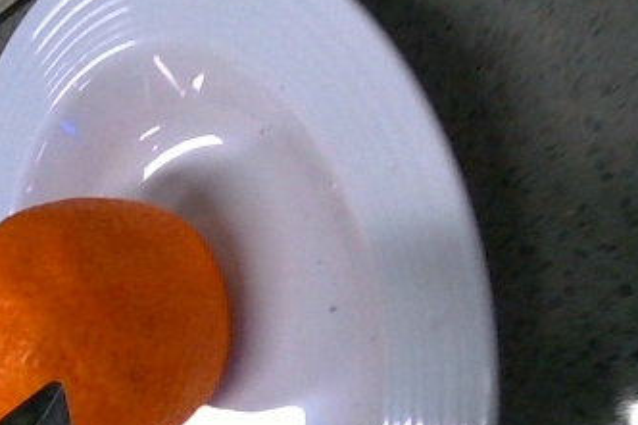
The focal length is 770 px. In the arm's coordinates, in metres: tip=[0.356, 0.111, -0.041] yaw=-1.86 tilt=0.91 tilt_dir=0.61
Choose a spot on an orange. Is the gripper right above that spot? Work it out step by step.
Orange: at (85, 327)
Where the gripper would land: (609, 342)
Gap right in the image ≈ -0.096 m
Gap up in the image ≈ -0.003 m
Image right, in the arm's axes = (cos(yaw), sin(yaw)) = (cos(-1.86), sin(-1.86)) = (-0.285, -0.958)
Image up, in the arm's axes = (-sin(yaw), cos(yaw)) = (0.958, -0.285)
Move = gap right · image right + gap up · image up = -0.096 · (-0.285, -0.958) + (-0.003) · (0.958, -0.285) = (0.024, 0.093) m
New position = tip + move = (0.356, 0.111) + (0.024, 0.093) = (0.380, 0.204) m
Length of the move = √(0.024² + 0.093²) = 0.096 m
Lined up (within 0.02 m)? 0.096 ≥ 0.02, so no
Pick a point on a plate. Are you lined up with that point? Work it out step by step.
Plate: at (431, 220)
Where the gripper would land: (609, 342)
Gap right in the image ≈ -0.025 m
Gap up in the image ≈ 0.024 m
Image right, in the arm's axes = (cos(yaw), sin(yaw)) = (cos(-1.86), sin(-1.86)) = (-0.285, -0.958)
Image up, in the arm's axes = (-sin(yaw), cos(yaw)) = (0.958, -0.285)
Move = gap right · image right + gap up · image up = -0.025 · (-0.285, -0.958) + 0.024 · (0.958, -0.285) = (0.030, 0.017) m
New position = tip + move = (0.356, 0.111) + (0.030, 0.017) = (0.386, 0.128) m
Length of the move = √(0.030² + 0.017²) = 0.034 m
Lined up (within 0.02 m)? 0.034 ≥ 0.02, so no
